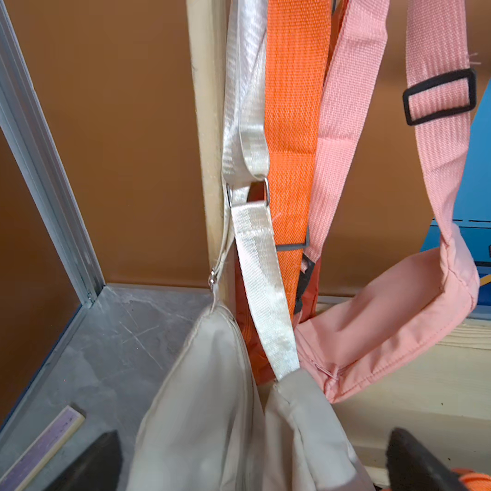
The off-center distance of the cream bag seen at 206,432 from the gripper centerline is 1.8 inches to the left.
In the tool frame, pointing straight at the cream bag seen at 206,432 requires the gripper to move down.
